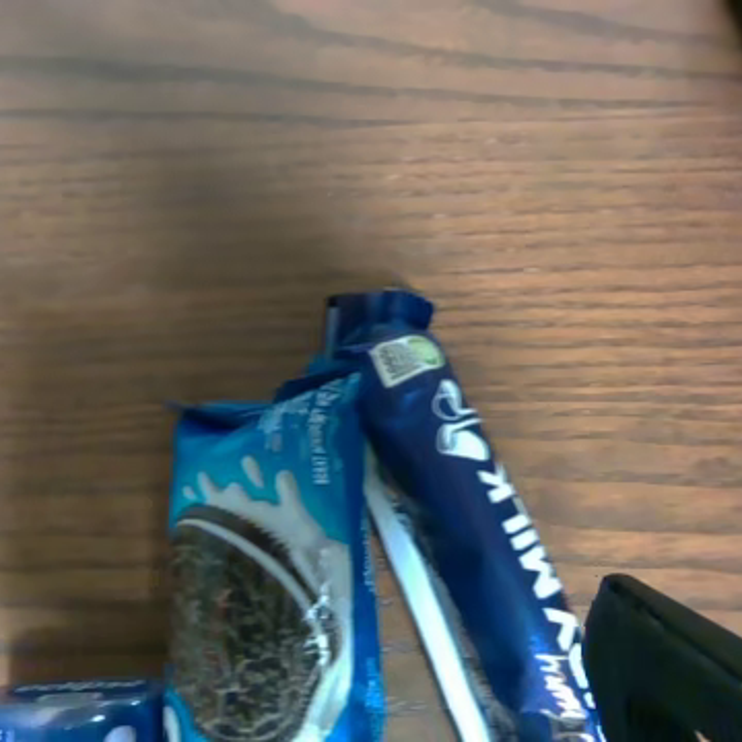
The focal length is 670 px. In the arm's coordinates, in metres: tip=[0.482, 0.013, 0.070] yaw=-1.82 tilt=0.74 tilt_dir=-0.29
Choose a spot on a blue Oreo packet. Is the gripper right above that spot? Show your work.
Blue Oreo packet: pixel (268, 578)
Going straight down, the gripper lands at: (261, 596)
Offset right in the picture ~ 0.001 m
Offset up in the picture ~ 0.003 m
Picture right, in the arm's axes = (cos(yaw), sin(yaw)) = (cos(-1.82), sin(-1.82)) = (-0.247, -0.969)
Picture up, in the arm's axes = (-sin(yaw), cos(yaw)) = (0.969, -0.247)
Move = offset right * picture right + offset up * picture up = 0.001 * (-0.247, -0.969) + 0.003 * (0.969, -0.247) = (0.003, -0.002) m
Goal = tip + move = (0.482, 0.013) + (0.003, -0.002) = (0.485, 0.011) m
Length of the move = sqrt(0.003**2 + (-0.002)**2) = 0.004 m
Lined up (within 0.02 m)? 0.004 < 0.02, so yes
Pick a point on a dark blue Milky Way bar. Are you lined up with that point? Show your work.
Dark blue Milky Way bar: pixel (475, 538)
Going straight down, the gripper lands at: (261, 596)
Offset right in the picture ~ 0.047 m
Offset up in the picture ~ 0.012 m
Picture right, in the arm's axes = (cos(yaw), sin(yaw)) = (cos(-1.82), sin(-1.82)) = (-0.247, -0.969)
Picture up, in the arm's axes = (-sin(yaw), cos(yaw)) = (0.969, -0.247)
Move = offset right * picture right + offset up * picture up = 0.047 * (-0.247, -0.969) + 0.012 * (0.969, -0.247) = (0.000, -0.049) m
Goal = tip + move = (0.482, 0.013) + (0.000, -0.049) = (0.482, -0.036) m
Length of the move = sqrt(0.000**2 + (-0.049)**2) = 0.049 m
Lined up (within 0.02 m)? 0.049 >= 0.02, so no
